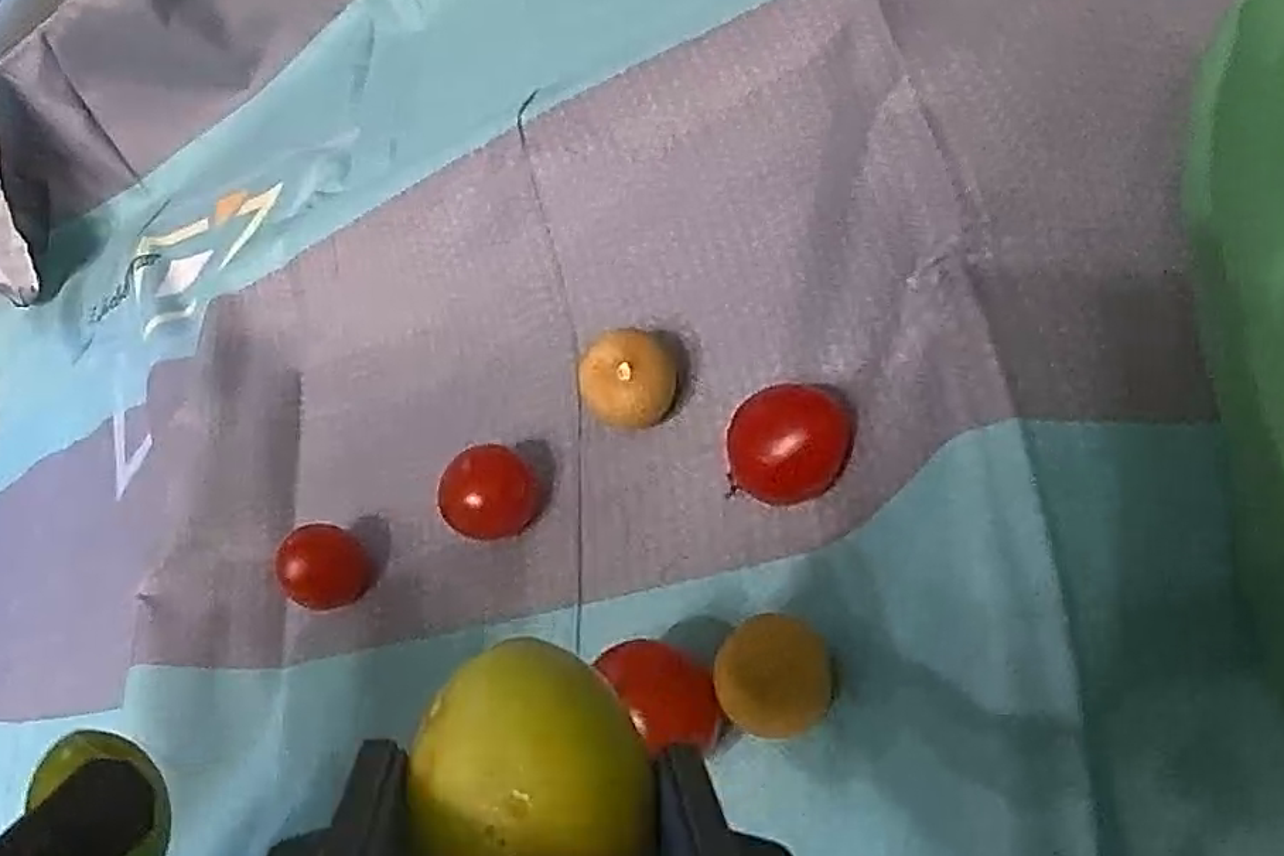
<question>If you widened the canvas to add room next to the green fruit at x=529, y=771 on the side away from the small tan round fruit at x=772, y=669, which edge would you extend, right or left?</question>
<answer>Left.</answer>
<question>Is it false that the small tan round fruit at x=772, y=669 is closer to the camera than the green fruit at x=529, y=771?</question>
<answer>Yes.</answer>
<question>If this photo were converted to a disparity image with closer points shown lighter, which would be darker, the green fruit at x=529, y=771 or the small tan round fruit at x=772, y=669?</question>
<answer>The small tan round fruit.</answer>
<question>Suppose the small tan round fruit at x=772, y=669 slid a tiny bit left within the picture. Would its on-screen distance from the green fruit at x=529, y=771 grow?</question>
<answer>No.</answer>
